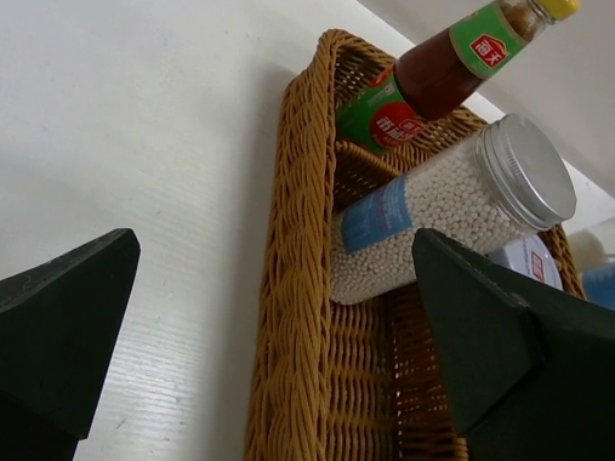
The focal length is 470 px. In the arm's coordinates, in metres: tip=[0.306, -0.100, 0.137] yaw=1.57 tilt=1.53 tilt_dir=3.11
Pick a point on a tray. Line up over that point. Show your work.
Tray: pixel (297, 255)
Where the gripper would land: (127, 343)
Offset right in the picture ≈ 0.070 m
Offset up in the picture ≈ 0.051 m
Picture right, in the arm's axes = (cos(yaw), sin(yaw)) = (cos(1.57), sin(1.57)) = (0.001, 1.000)
Picture up, in the arm's axes = (-sin(yaw), cos(yaw)) = (-1.000, 0.001)
Move = offset right · picture right + offset up · picture up = 0.070 · (0.001, 1.000) + 0.051 · (-1.000, 0.001) = (-0.051, 0.070) m
New position = tip + move = (0.306, -0.100) + (-0.051, 0.070) = (0.255, -0.030) m
Length of the move = √((-0.051)² + 0.070²) = 0.087 m
Already lined up (within 0.02 m)? 0.087 ≥ 0.02, so no
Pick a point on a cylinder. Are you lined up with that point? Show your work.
Cylinder: pixel (443, 206)
Where the gripper would land: (127, 343)
Offset right in the picture ≈ 0.104 m
Offset up in the picture ≈ 0.057 m
Picture right, in the arm's axes = (cos(yaw), sin(yaw)) = (cos(1.57), sin(1.57)) = (0.001, 1.000)
Picture up, in the arm's axes = (-sin(yaw), cos(yaw)) = (-1.000, 0.001)
Move = offset right · picture right + offset up · picture up = 0.104 · (0.001, 1.000) + 0.057 · (-1.000, 0.001) = (-0.057, 0.104) m
New position = tip + move = (0.306, -0.100) + (-0.057, 0.104) = (0.249, 0.004) m
Length of the move = √((-0.057)² + 0.104²) = 0.119 m
Lined up (within 0.02 m)? 0.119 ≥ 0.02, so no
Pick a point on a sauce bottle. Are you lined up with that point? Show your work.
Sauce bottle: pixel (443, 72)
Where the gripper would land: (127, 343)
Offset right in the picture ≈ 0.124 m
Offset up in the picture ≈ 0.163 m
Picture right, in the arm's axes = (cos(yaw), sin(yaw)) = (cos(1.57), sin(1.57)) = (0.001, 1.000)
Picture up, in the arm's axes = (-sin(yaw), cos(yaw)) = (-1.000, 0.001)
Move = offset right · picture right + offset up · picture up = 0.124 · (0.001, 1.000) + 0.163 · (-1.000, 0.001) = (-0.163, 0.124) m
New position = tip + move = (0.306, -0.100) + (-0.163, 0.124) = (0.143, 0.024) m
Length of the move = √((-0.163)² + 0.124²) = 0.205 m
Lined up (within 0.02 m)? 0.205 ≥ 0.02, so no
